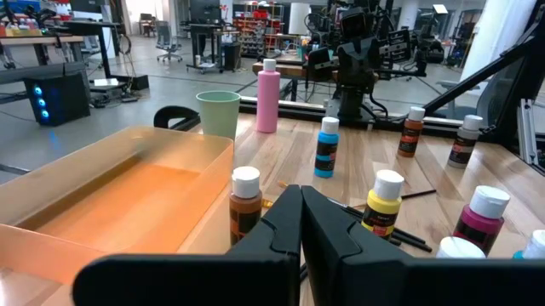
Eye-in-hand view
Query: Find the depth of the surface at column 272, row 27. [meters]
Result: ~4.315m
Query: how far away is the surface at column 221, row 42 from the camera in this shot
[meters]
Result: ~4.373m
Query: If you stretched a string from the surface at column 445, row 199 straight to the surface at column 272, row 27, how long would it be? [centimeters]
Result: ~442.6cm
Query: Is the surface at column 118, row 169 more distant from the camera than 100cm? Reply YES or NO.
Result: NO
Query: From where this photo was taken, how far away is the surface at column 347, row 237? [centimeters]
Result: ~6.6cm
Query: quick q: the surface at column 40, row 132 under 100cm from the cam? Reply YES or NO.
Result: NO
